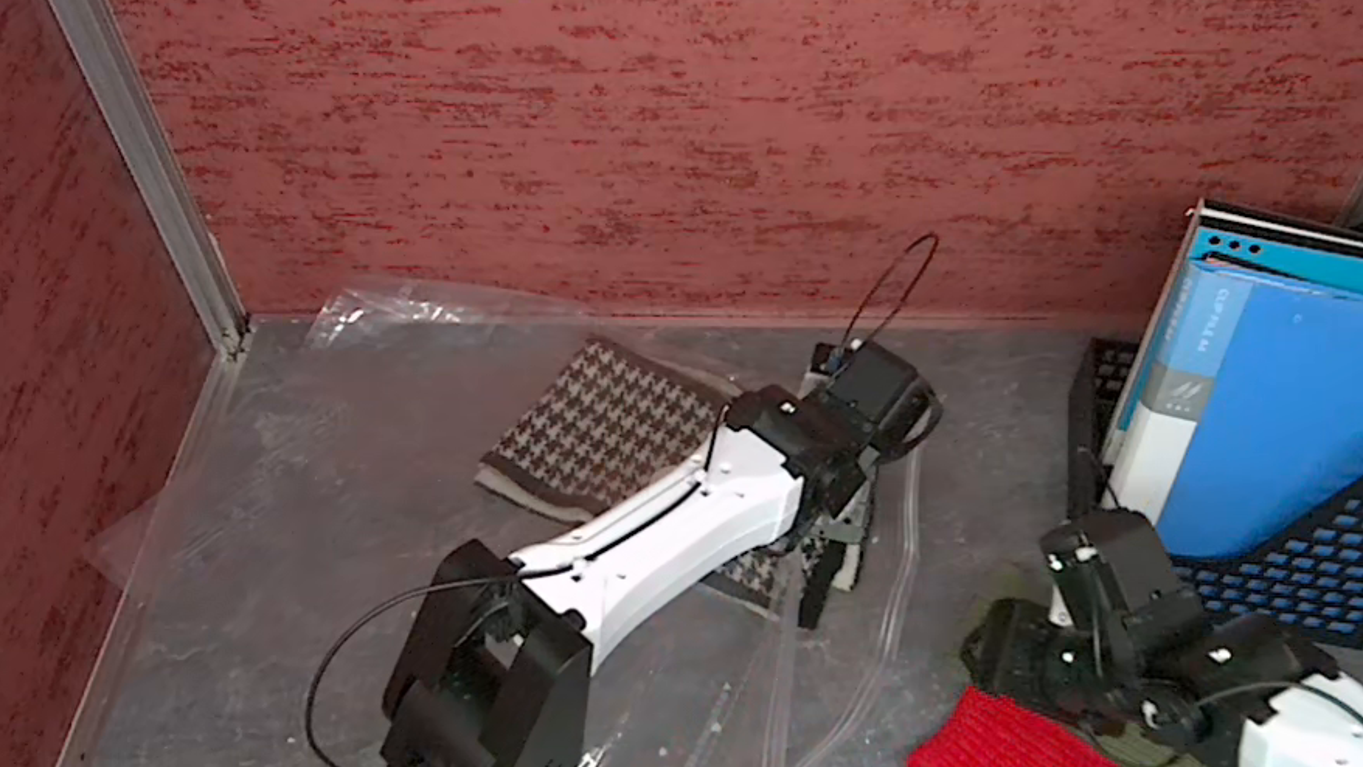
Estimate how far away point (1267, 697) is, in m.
0.561
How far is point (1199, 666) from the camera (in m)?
0.586
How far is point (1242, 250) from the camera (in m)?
0.874
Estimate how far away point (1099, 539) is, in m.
0.636
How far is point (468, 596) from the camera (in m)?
0.555
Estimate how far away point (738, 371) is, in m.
1.157
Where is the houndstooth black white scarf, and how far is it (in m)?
(612, 419), 1.118 m
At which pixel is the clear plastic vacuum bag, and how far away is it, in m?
(412, 426), 1.120 m
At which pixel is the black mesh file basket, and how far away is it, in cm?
(1343, 578), 92.3 cm
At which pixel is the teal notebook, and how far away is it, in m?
(1278, 241), 0.874 m
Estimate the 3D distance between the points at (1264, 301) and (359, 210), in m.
0.846
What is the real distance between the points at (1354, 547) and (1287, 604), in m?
0.097
